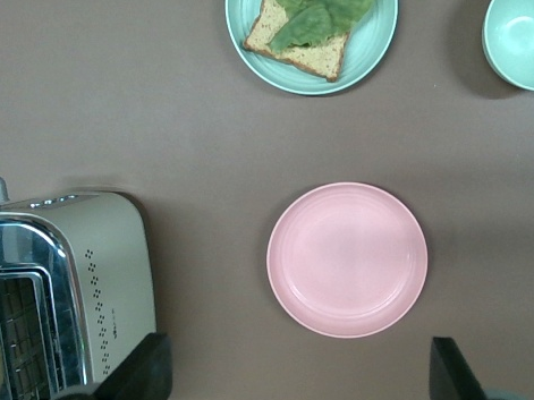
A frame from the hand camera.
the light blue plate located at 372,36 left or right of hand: Right.
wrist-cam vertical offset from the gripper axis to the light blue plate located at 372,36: Up: 0.22 m.
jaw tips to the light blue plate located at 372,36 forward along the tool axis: 0.37 m.
